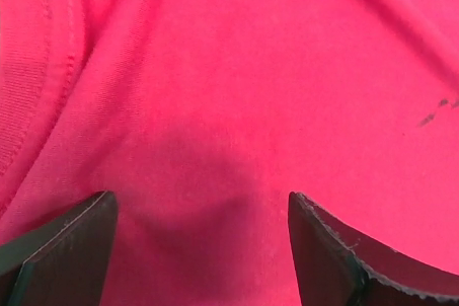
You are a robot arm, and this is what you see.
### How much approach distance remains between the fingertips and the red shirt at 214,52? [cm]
5.6 centimetres

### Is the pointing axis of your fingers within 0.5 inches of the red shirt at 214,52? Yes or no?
no

